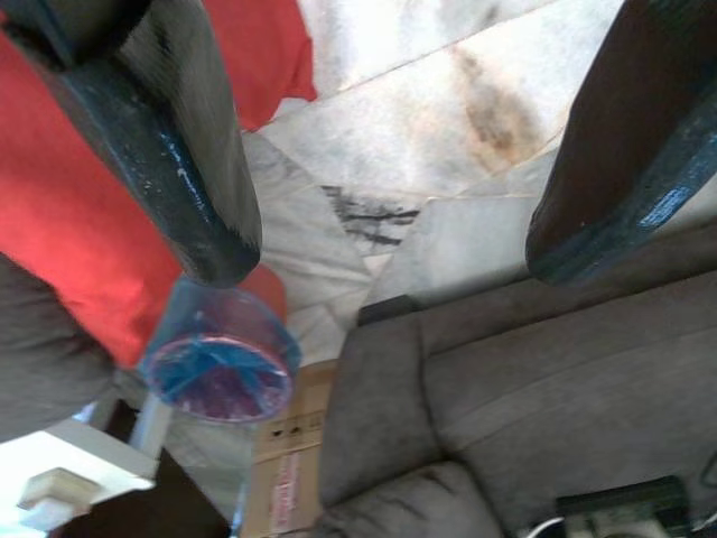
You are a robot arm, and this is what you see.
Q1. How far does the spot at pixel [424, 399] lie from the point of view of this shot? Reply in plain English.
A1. Looking through the camera, the spot at pixel [424, 399] is about 80.2 cm away.

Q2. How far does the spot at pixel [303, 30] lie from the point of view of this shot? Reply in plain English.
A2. Looking through the camera, the spot at pixel [303, 30] is about 66.2 cm away.

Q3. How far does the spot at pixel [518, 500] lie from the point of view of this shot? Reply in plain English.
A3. Looking through the camera, the spot at pixel [518, 500] is about 79.1 cm away.

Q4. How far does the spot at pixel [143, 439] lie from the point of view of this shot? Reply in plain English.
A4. Looking through the camera, the spot at pixel [143, 439] is about 94.6 cm away.

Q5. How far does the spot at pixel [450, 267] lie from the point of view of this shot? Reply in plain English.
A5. Looking through the camera, the spot at pixel [450, 267] is about 98.4 cm away.

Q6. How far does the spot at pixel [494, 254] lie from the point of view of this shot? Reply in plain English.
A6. Looking through the camera, the spot at pixel [494, 254] is about 96.1 cm away.

